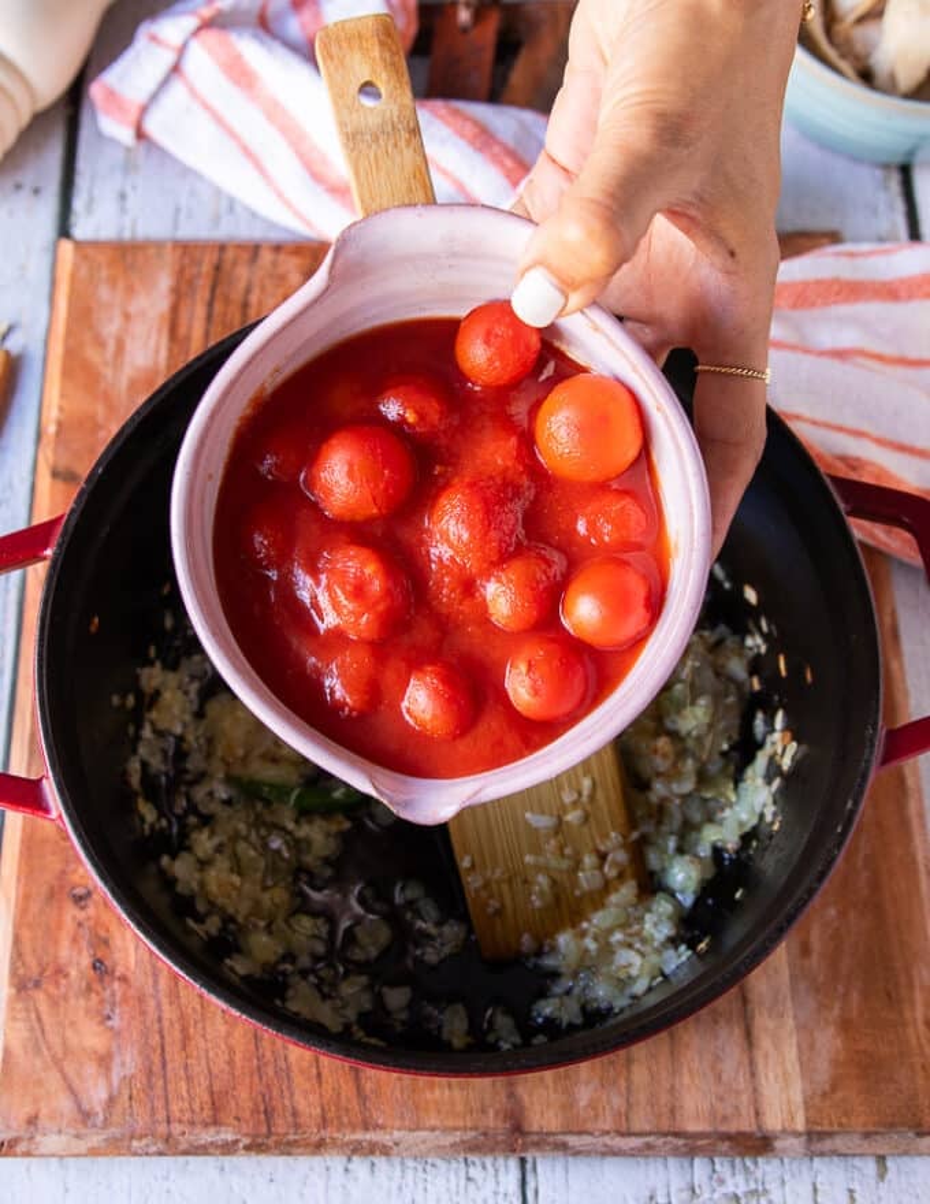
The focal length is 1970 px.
Which sits in front relative to the camera, the whole peeled tomato at (361, 474) or the pot interior?
(A) the whole peeled tomato
(B) the pot interior
-> (A) the whole peeled tomato
what depth is the green chili pepper at
(A) 108 cm
(B) 67 cm
-> (B) 67 cm
How far does the camera sit from the point at (203, 692)?
(A) 68 cm
(B) 36 cm
-> (A) 68 cm
How far back from the lens is the point at (2, 446)?
(A) 522 cm
(B) 75 cm
(C) 144 cm
(D) 274 cm
-> (B) 75 cm
